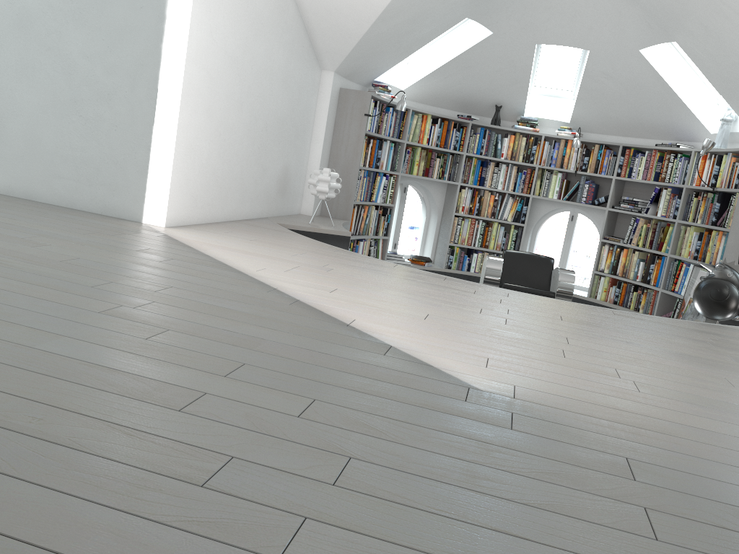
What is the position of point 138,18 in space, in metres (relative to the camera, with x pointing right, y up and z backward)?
(-1.46, 1.51, -4.04)

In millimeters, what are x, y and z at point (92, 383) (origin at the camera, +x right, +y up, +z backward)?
(-654, -296, -1507)

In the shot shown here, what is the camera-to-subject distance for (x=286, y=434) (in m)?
1.41

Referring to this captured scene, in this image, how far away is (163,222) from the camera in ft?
13.6

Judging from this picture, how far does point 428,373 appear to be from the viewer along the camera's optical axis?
2.02 meters

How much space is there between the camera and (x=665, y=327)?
11.7 ft

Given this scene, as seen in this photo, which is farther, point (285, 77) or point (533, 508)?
point (285, 77)

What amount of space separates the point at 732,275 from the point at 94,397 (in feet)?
14.6

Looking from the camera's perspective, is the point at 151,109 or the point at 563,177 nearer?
the point at 151,109

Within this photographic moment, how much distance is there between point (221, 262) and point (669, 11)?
4.61 meters

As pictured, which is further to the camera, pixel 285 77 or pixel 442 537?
pixel 285 77

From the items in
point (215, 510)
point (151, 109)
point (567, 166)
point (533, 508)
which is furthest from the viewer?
point (567, 166)

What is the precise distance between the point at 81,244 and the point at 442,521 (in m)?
2.57

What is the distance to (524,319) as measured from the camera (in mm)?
3115

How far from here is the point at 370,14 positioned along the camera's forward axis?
17.8 feet

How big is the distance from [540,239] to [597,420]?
99.2 feet

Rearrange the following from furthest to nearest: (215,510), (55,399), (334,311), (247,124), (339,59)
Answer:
(339,59), (247,124), (334,311), (55,399), (215,510)

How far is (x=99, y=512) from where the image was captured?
1015mm

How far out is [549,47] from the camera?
20172 mm

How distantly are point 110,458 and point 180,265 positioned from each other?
1.93 m

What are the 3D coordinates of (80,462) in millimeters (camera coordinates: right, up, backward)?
(-521, -369, -1154)

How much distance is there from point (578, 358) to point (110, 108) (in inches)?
129

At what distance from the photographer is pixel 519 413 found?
5.88ft
